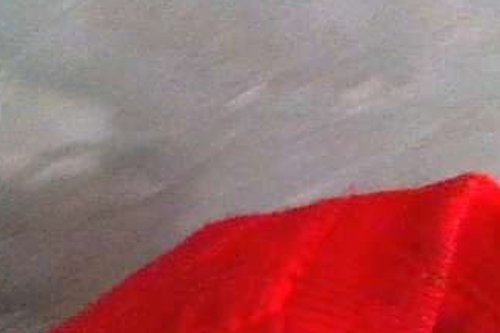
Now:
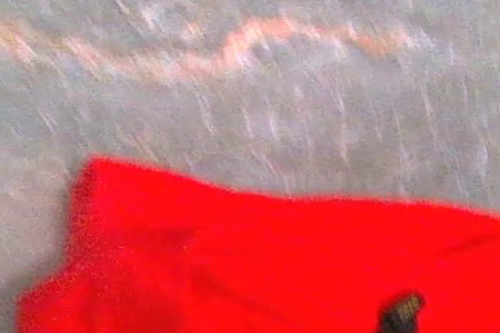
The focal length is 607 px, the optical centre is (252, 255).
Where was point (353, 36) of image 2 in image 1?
out of view
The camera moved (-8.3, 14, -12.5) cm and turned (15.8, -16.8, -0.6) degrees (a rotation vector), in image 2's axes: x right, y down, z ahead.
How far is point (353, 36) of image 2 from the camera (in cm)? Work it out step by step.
Match in image 1: out of view, so can't triangulate
Estimated depth ≈ 23.1 cm
